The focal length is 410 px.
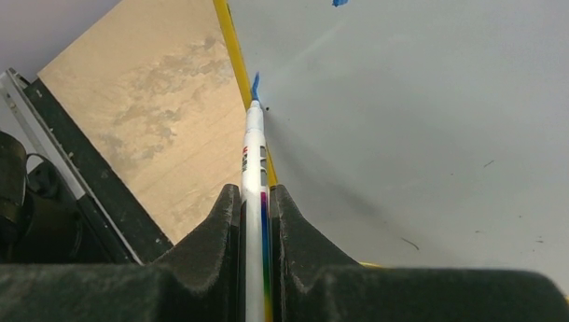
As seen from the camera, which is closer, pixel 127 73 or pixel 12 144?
pixel 12 144

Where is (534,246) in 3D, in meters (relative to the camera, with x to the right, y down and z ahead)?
(0.126, 0.043, 0.212)

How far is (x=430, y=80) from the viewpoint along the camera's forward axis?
165 millimetres

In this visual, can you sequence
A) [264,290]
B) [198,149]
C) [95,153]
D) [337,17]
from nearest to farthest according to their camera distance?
[264,290], [337,17], [198,149], [95,153]

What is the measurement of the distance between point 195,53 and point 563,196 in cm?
36.0

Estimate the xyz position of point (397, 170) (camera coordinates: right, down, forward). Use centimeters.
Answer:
(5.5, 0.4, 20.1)

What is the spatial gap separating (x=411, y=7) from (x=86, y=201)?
0.34m

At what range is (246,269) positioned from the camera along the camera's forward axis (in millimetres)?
110

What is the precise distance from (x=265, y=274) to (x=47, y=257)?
27.6 centimetres

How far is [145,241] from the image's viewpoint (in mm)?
345

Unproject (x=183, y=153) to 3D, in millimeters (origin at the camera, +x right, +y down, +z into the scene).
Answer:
(-95, -7, 375)

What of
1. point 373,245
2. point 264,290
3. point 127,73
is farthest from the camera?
point 127,73

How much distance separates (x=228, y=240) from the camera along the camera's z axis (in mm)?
101

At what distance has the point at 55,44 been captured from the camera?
53.0 cm

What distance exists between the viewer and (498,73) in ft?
0.51

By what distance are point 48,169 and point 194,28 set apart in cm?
21.9

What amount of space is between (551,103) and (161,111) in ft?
1.11

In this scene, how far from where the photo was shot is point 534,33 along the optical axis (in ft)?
0.47

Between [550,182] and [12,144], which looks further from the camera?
[12,144]

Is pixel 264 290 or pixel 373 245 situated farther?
pixel 373 245

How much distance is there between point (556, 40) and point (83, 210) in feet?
1.23

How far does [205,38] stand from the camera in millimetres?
444

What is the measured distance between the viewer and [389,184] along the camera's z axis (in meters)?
0.21
